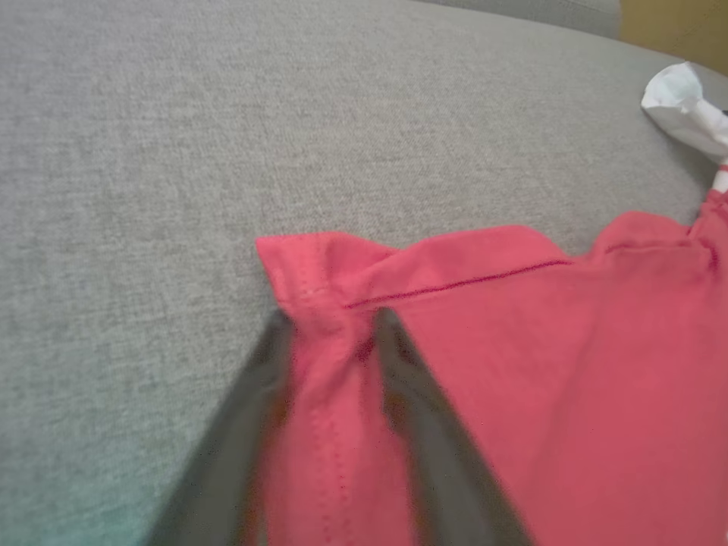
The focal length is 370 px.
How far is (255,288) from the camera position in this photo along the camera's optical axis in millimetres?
105

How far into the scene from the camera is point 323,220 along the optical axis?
12.5 cm

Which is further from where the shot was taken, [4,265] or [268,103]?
[268,103]

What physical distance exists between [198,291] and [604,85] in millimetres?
301

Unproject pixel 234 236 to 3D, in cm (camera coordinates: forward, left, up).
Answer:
(11.1, 3.9, 1.1)

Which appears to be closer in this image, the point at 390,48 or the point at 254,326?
the point at 254,326

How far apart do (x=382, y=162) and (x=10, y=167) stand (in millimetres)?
120

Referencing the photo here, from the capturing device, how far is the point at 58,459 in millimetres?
72

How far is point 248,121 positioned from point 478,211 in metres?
0.10

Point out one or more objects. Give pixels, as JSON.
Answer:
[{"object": "garment", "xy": [568, 342]}]

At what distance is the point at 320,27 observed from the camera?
183mm

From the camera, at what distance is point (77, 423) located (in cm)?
7.6

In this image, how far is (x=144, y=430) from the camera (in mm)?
81

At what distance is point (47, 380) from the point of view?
7.7cm

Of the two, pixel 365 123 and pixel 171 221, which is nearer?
pixel 171 221

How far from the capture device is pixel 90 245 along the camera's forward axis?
9.4 cm

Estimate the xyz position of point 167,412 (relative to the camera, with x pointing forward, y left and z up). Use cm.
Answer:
(8.4, 4.7, -3.4)

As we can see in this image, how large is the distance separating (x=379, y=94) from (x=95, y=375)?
0.15m
